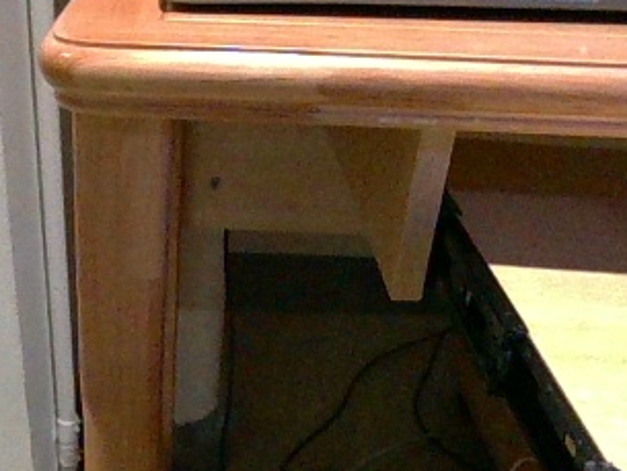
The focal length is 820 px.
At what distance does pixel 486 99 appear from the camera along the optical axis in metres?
0.305

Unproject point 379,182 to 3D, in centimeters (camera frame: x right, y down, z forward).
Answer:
(2.8, -2.3, 37.7)

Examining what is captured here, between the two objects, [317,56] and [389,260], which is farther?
[389,260]

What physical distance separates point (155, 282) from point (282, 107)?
96mm

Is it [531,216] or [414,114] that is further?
[531,216]

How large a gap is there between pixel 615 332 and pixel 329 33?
15.0 centimetres

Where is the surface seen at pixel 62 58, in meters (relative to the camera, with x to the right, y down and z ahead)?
(-0.089, -0.063, 0.289)

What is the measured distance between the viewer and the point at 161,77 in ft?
0.949

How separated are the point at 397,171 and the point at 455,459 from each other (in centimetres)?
98.1

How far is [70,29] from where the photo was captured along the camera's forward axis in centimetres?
30.3

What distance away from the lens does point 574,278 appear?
33.8 centimetres

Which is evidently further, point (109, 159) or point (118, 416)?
point (118, 416)

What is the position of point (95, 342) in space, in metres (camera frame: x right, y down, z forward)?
(-0.096, 0.047, 0.353)

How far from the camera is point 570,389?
0.270 m

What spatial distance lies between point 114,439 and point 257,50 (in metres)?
0.197

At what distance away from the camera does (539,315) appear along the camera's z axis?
310mm

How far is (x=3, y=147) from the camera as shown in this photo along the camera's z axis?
0.616 m

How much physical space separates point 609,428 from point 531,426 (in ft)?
0.097

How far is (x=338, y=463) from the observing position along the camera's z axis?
120.2 cm

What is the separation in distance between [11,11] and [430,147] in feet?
1.316

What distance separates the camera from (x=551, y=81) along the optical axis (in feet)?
1.006
